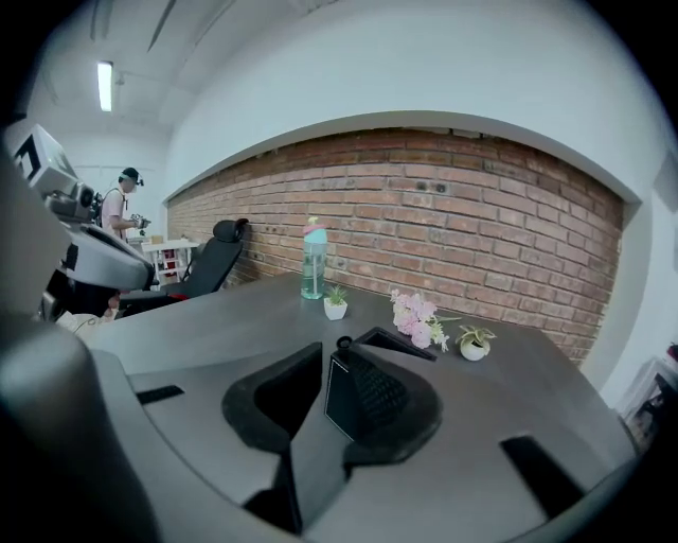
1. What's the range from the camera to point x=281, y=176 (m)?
0.804 m
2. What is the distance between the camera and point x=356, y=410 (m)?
0.131 m
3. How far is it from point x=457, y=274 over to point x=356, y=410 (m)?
0.584 m
